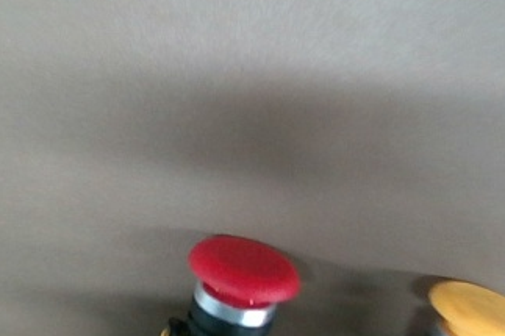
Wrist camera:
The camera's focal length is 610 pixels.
How much jaw opening does the red-capped button require? No need to be exact.

I'd estimate 4 centimeters.

Work out how far the red-capped button is from the camera's viewpoint. No need to be exact.

Looks like 20 centimeters.

